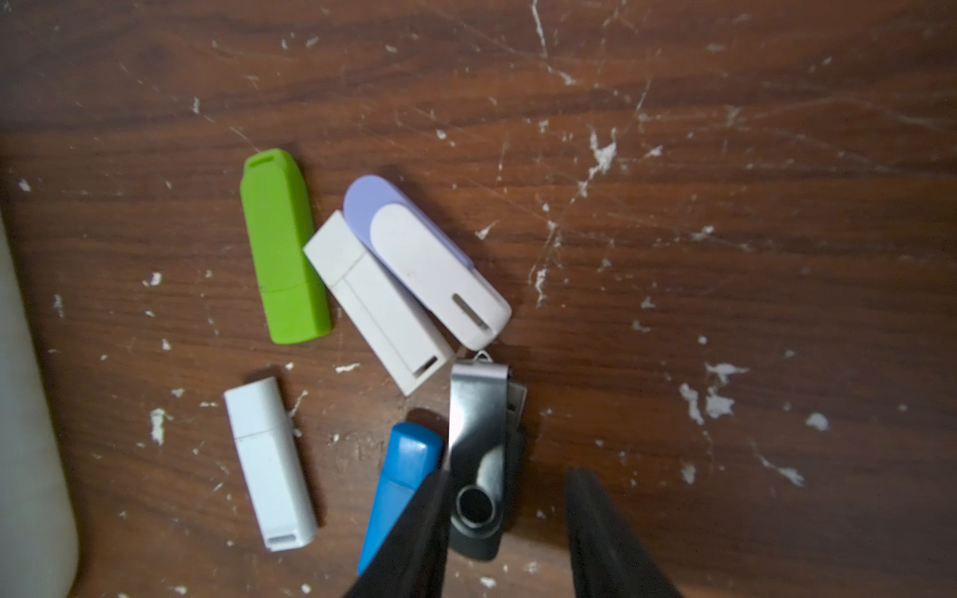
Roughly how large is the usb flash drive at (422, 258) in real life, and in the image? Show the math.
True size ≈ 6.3 cm
Endpoints: (350, 186), (498, 333)
Size in pixels = √((498 - 350)² + (333 - 186)²) = 209 px
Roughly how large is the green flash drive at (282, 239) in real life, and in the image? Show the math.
True size ≈ 6.1 cm
Endpoints: (265, 151), (302, 341)
Size in pixels = √((302 - 265)² + (341 - 151)²) = 194 px
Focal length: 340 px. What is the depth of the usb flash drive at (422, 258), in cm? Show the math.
Depth = focal length · true size / size in pixels = 340 · 6.3 / 209 = 10.2 cm
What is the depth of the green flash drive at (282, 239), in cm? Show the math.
Depth = focal length · true size / size in pixels = 340 · 6.1 / 194 = 10.7 cm
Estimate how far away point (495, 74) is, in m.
0.102
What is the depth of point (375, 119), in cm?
11.1
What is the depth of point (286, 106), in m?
0.118
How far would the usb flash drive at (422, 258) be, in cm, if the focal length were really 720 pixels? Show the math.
Depth = focal length · true size / size in pixels = 720 · 6.3 / 209 = 21.7 cm
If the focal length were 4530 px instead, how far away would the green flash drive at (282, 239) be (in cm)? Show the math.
Depth = focal length · true size / size in pixels = 4530 · 6.1 / 194 = 142.4 cm
